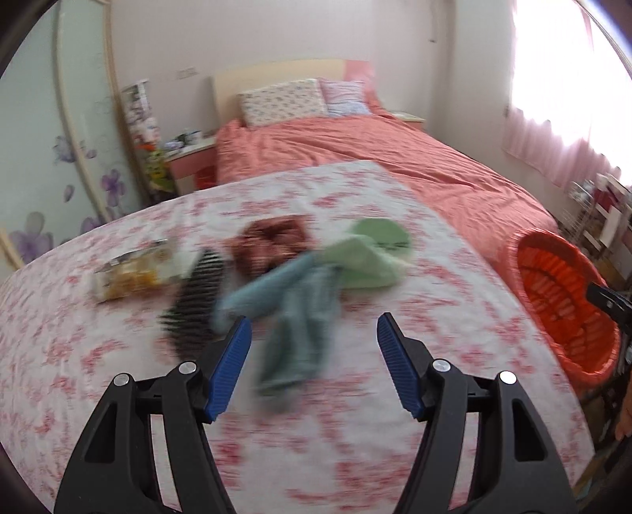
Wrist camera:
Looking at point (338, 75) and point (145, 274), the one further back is point (338, 75).
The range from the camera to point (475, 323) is 181mm.
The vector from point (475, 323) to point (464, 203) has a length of 770mm.
